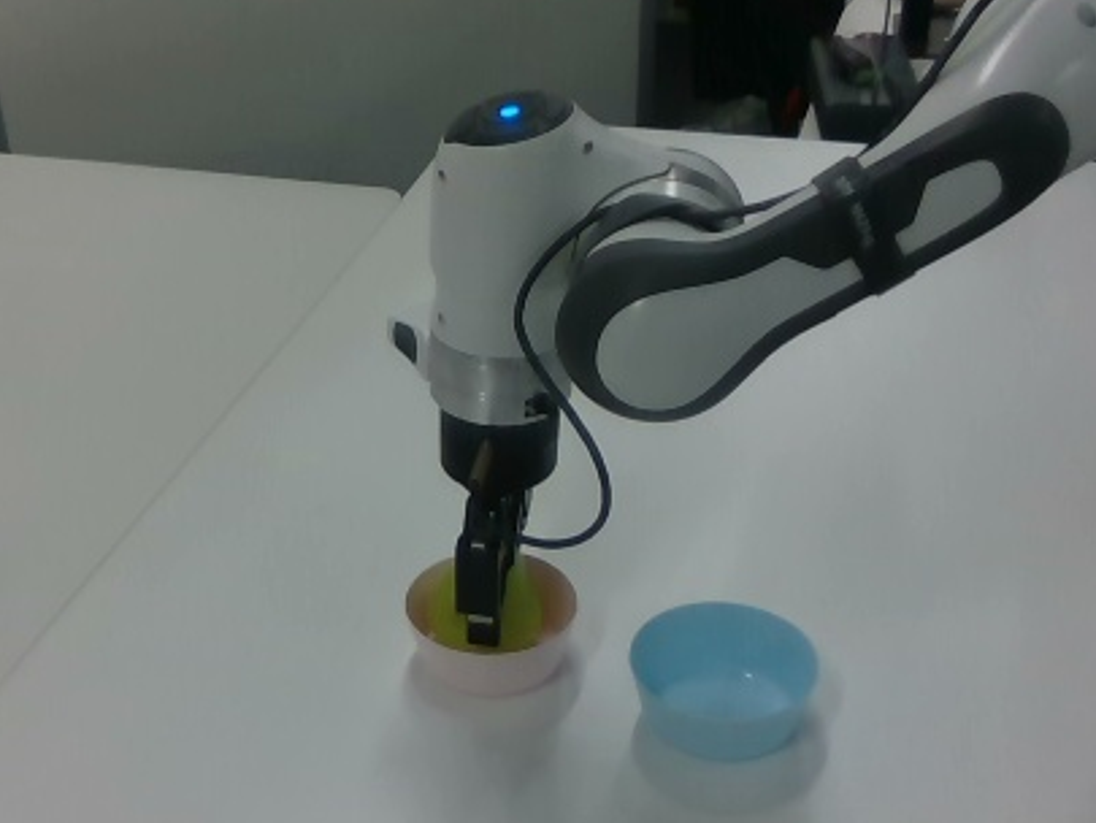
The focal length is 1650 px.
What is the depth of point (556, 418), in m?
1.00
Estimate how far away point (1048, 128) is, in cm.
77.2
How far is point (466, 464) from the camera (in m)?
1.00
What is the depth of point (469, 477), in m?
1.00
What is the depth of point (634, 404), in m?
0.85
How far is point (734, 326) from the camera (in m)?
0.82
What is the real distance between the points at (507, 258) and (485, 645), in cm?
27.8
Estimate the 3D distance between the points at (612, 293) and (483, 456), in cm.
18.9
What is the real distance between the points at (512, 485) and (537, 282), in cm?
14.2
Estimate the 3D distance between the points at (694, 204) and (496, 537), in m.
0.25
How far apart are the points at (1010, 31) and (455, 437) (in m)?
0.37
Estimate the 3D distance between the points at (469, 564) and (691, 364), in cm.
22.8
